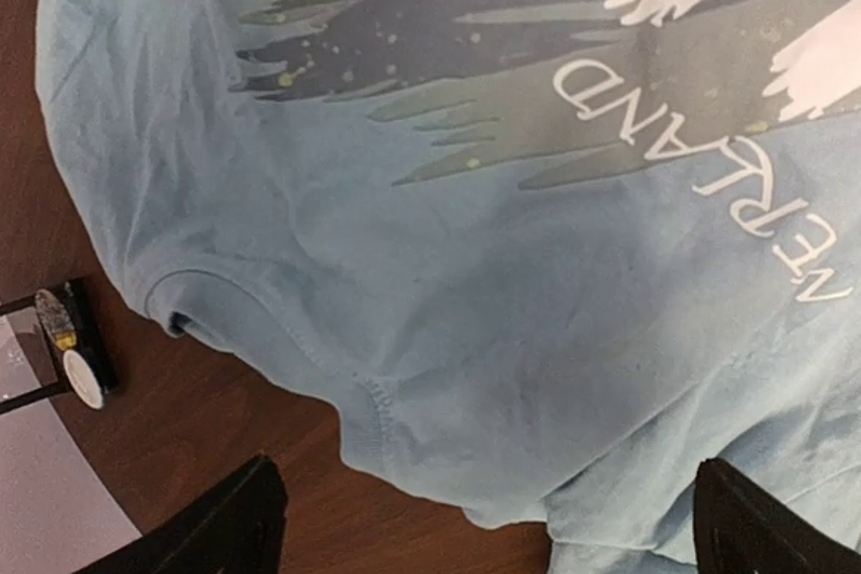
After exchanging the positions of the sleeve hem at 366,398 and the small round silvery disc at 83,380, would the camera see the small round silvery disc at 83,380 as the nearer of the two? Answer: yes
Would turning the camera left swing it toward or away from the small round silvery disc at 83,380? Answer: toward
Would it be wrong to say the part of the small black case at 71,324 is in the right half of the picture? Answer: yes
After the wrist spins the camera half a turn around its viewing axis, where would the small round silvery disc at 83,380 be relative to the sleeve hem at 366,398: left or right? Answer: right
